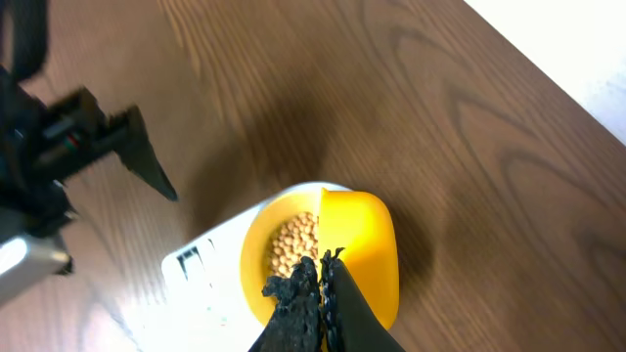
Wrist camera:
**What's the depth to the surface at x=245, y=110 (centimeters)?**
39.7 cm.

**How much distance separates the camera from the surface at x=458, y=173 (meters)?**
0.342 m.

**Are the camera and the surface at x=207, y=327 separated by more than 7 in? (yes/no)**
Yes.

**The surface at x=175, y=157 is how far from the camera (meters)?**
0.386 m.

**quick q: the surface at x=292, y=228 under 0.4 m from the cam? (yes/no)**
Yes.

